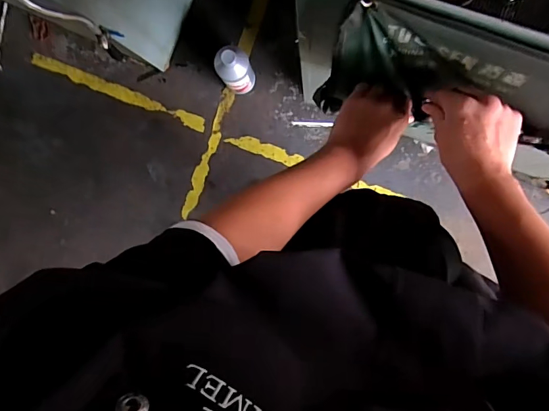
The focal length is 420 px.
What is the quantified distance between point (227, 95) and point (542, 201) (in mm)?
1065

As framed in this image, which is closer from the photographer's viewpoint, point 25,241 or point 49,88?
point 49,88

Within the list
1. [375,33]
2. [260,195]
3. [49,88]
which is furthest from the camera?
[49,88]

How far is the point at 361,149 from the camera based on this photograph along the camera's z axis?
0.506 m

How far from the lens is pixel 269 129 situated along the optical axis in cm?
140.6

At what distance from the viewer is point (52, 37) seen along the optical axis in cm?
143.4

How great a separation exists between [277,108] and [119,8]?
0.593 m

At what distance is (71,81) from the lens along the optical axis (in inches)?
54.40

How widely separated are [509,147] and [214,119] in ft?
3.590

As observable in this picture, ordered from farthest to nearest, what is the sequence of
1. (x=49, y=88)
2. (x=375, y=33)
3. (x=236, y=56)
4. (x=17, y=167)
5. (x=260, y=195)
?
1. (x=17, y=167)
2. (x=49, y=88)
3. (x=236, y=56)
4. (x=375, y=33)
5. (x=260, y=195)

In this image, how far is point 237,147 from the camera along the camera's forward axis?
1419 mm

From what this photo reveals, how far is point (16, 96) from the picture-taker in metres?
1.517

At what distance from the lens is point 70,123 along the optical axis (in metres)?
1.400

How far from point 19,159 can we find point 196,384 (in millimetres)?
1716

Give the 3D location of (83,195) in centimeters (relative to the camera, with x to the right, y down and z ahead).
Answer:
(-65.7, -3.4, 144.0)

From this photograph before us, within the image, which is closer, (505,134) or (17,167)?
(505,134)

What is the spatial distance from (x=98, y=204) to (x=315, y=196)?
1.203 metres

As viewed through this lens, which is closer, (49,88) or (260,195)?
(260,195)

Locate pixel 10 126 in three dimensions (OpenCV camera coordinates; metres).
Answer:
(-0.984, -0.294, 1.558)

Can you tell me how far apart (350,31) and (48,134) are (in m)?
1.245

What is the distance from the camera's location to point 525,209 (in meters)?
0.402

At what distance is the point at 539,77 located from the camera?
433 millimetres

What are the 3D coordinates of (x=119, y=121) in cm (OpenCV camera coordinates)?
(-52.4, -28.2, 141.7)
